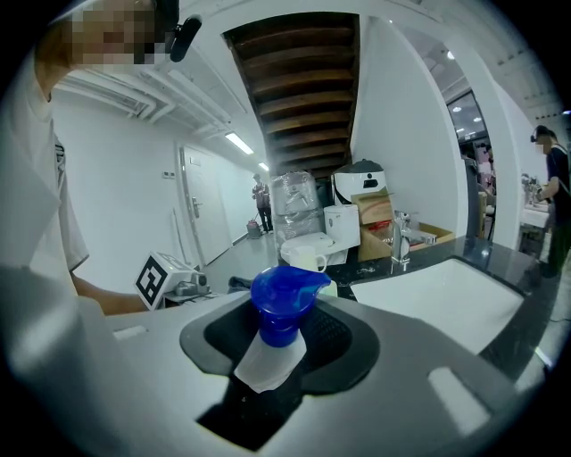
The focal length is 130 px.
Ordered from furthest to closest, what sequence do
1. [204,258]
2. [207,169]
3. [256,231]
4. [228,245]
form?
[256,231] > [228,245] > [207,169] > [204,258]

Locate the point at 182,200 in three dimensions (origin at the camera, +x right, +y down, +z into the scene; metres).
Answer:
(-1.494, -0.355, 1.682)

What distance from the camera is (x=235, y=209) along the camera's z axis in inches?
125.45

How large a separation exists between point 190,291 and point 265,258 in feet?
6.274

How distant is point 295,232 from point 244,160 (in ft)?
12.173

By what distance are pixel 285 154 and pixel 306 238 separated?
154.5 cm

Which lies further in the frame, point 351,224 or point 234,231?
point 234,231

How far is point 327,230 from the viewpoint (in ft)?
3.991

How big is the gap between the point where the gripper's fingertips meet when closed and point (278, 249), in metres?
1.383

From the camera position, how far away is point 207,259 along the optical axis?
6.569ft

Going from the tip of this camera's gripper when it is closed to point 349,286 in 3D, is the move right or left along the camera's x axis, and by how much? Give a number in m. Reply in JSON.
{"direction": "right", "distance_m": 0.183}

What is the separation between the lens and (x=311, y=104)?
128.3 centimetres

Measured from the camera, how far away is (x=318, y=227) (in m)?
1.369

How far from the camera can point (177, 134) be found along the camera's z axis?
1545 mm

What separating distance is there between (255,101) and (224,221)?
7.210 feet

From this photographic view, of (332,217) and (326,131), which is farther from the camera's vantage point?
(326,131)

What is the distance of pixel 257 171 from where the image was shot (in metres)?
4.291

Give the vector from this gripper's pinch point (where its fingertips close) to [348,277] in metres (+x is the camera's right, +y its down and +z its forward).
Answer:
(0.199, 0.105, 0.262)

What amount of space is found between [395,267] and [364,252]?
2.289 ft

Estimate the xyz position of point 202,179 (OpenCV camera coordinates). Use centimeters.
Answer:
(-145.6, -80.0, 212.9)

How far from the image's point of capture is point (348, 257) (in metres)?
1.185

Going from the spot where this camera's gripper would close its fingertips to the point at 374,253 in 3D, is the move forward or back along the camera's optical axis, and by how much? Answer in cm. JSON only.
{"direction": "forward", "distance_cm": 70.8}

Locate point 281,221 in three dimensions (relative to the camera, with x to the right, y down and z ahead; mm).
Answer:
(-33, -30, 1427)

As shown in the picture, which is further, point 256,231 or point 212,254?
point 256,231

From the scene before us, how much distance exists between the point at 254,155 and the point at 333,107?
2.923m

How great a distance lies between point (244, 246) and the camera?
9.073 ft

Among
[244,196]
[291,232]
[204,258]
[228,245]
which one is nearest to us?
[291,232]
